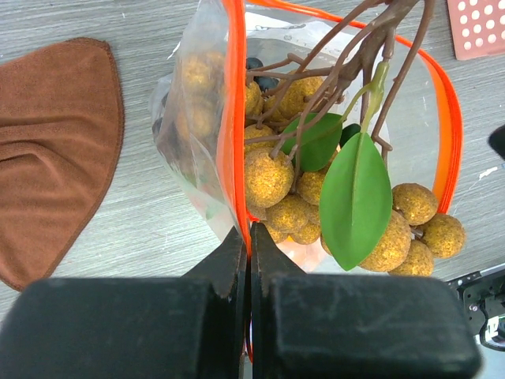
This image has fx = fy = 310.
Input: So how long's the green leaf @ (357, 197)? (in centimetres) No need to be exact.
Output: I'd guess 5 centimetres.
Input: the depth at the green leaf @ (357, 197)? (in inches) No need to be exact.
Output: I'd say 4 inches.
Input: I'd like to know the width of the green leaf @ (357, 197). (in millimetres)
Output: Around 25 millimetres, I'd say.
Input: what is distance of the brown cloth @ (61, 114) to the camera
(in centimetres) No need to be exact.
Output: Roughly 30 centimetres from the viewpoint.
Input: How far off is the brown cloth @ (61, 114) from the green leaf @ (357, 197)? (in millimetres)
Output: Estimated: 303 millimetres.
